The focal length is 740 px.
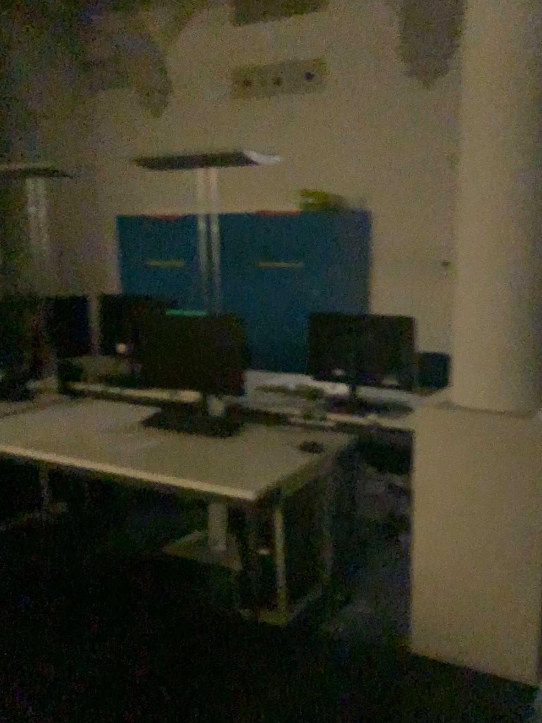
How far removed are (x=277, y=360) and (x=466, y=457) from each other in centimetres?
243

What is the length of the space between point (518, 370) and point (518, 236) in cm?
45

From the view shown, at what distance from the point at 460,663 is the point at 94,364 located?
2519 mm

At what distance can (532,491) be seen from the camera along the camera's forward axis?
246 cm

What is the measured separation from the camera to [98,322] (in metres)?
4.30

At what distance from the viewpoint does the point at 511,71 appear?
2.39m

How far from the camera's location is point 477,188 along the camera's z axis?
8.16ft

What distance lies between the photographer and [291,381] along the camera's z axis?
160 inches

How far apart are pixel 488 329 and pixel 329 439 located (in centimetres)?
85

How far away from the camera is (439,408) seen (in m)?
2.62

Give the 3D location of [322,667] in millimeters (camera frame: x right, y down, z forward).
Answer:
(188, 1116, 2683)

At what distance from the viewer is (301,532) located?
2.95 metres

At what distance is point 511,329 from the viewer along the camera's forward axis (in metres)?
2.50

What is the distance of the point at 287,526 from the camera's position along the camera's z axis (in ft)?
9.68

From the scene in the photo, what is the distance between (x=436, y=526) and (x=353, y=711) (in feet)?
2.23

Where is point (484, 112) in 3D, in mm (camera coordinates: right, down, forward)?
(710, -828, 2465)

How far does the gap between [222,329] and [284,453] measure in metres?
0.69

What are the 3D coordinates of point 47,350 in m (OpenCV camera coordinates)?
(-1.32, -0.07, 4.42)
